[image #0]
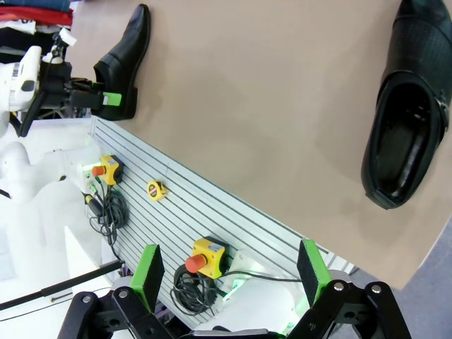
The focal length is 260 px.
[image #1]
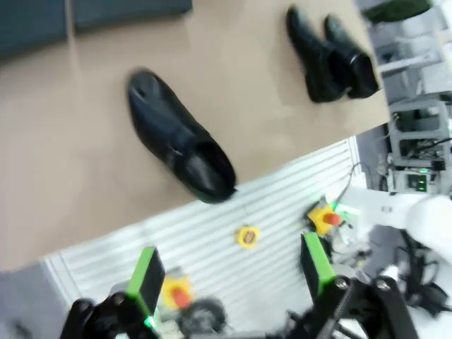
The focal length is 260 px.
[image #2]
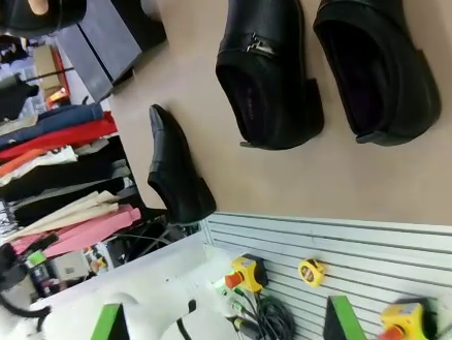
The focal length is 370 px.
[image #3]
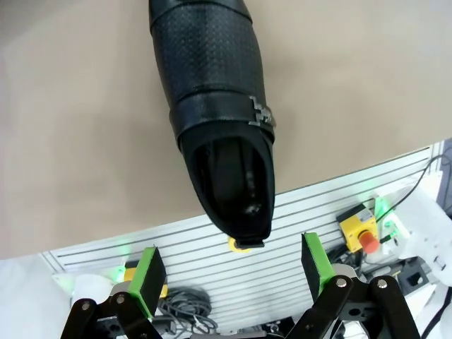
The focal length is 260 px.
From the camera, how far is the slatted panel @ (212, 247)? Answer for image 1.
652mm
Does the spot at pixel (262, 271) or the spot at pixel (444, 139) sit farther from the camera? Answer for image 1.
The spot at pixel (444, 139)
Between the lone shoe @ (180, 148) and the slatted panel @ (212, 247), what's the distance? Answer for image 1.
361mm
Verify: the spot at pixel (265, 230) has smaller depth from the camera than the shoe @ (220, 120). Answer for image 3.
No
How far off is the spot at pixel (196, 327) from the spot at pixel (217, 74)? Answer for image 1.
638mm
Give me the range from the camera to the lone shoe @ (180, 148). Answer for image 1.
375mm
